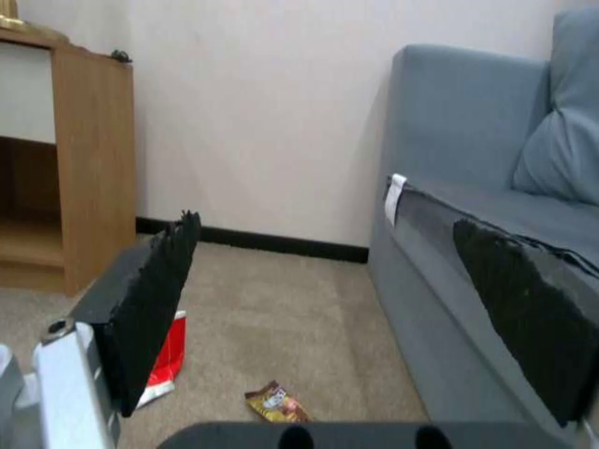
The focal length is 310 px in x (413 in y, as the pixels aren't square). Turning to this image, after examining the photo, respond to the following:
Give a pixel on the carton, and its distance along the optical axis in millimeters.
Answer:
(167, 360), 568 millimeters

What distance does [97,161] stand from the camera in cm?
79.1

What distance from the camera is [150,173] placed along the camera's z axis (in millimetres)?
1081

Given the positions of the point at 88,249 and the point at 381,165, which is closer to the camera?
the point at 88,249

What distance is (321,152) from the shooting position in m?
1.080

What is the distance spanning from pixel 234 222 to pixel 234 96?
336 millimetres

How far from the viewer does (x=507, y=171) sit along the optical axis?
2.928ft

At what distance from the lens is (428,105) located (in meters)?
0.896

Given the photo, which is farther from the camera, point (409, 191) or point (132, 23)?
point (132, 23)

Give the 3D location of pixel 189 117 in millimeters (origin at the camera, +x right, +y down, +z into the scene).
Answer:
(-386, -281, 1048)

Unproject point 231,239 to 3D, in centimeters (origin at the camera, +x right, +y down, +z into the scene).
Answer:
(-26.0, 3.9, 112.6)

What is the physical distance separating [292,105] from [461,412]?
2.760 ft

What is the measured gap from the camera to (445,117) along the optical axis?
0.893m

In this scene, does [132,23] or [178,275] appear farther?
[132,23]

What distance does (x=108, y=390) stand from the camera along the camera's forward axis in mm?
69

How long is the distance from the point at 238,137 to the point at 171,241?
39.87 inches

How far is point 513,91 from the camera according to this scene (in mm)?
880

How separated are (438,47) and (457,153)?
0.800ft
